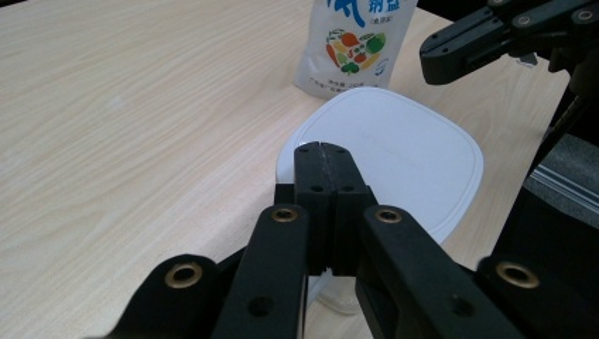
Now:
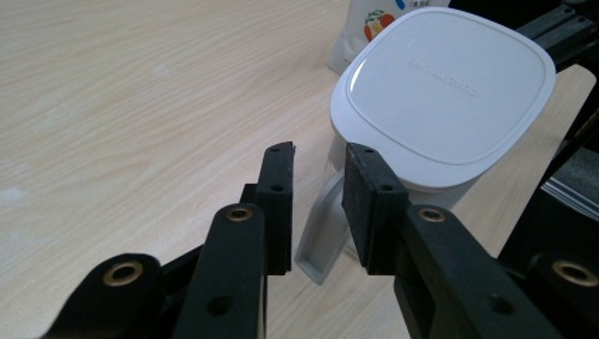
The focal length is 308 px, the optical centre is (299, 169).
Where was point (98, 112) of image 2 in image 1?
[47, 157]
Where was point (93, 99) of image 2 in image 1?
[42, 143]
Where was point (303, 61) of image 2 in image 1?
[268, 80]
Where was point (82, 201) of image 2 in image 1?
[28, 264]
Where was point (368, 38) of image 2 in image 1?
[331, 58]
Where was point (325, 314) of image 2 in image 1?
out of view
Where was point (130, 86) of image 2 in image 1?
[83, 125]
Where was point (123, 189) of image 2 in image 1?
[75, 246]
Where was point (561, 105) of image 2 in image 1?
[536, 107]
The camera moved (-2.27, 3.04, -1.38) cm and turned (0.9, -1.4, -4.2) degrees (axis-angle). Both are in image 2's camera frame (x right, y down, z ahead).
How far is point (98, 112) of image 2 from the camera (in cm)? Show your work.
Match in image 1: (47, 157)
Lens distortion: small
Corrected for the turn = (47, 157) rotated by (-0.9, 1.4, 4.2) degrees = (61, 144)
Shift in x = 61 − 98 = -37 px
Pixels from centre = 61 − 299 = -238 px
Depth = (focal length × move right − pixels from centre × move ahead) / shift = (308 × (-2.27) − (-238) × (-1.38)) / (-37) = (-699.16 − 328.44) / (-37) = -1027.6 / (-37) = 27.8 cm
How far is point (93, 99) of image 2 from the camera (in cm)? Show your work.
Match in image 1: (42, 143)
Lens distortion: small
Corrected for the turn = (42, 143) rotated by (-0.9, 1.4, 4.2) degrees = (57, 130)
Shift in x = 57 − 93 = -36 px
Pixels from centre = 57 − 299 = -242 px
Depth = (focal length × move right − pixels from centre × move ahead) / shift = (308 × (-2.27) − (-242) × (-1.38)) / (-36) = (-699.16 − 333.96) / (-36) = -1033.12 / (-36) = 28.7 cm
